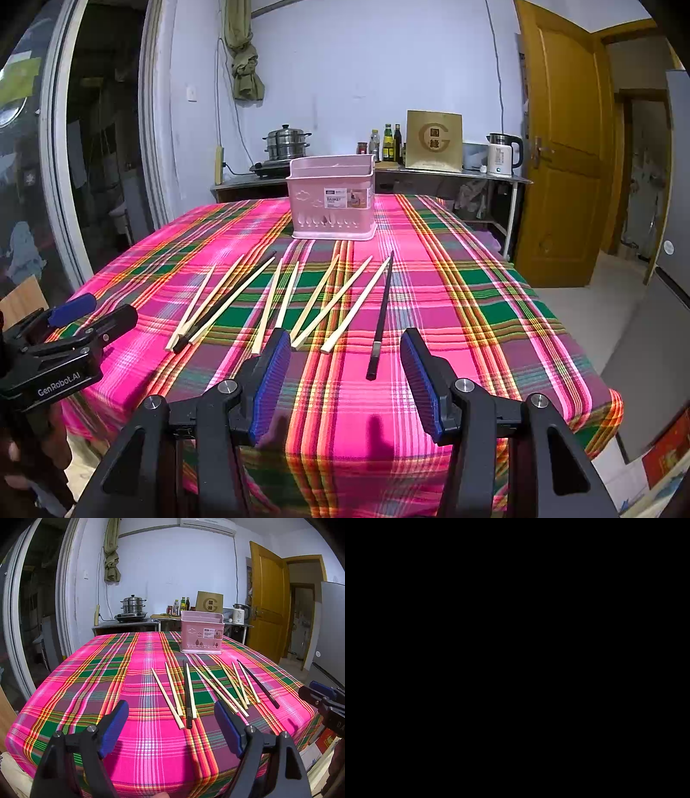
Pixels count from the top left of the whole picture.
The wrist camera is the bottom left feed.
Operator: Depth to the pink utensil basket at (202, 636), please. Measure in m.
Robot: Approx. 0.420 meters
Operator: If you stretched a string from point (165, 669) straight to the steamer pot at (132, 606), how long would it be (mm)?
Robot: Approx. 1264 millimeters
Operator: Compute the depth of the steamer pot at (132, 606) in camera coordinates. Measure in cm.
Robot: Approx. 133.0 centimeters
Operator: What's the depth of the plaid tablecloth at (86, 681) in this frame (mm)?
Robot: Approx. 266 millimeters
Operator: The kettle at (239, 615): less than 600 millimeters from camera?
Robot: No
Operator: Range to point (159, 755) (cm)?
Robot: Approx. 13.3 centimeters
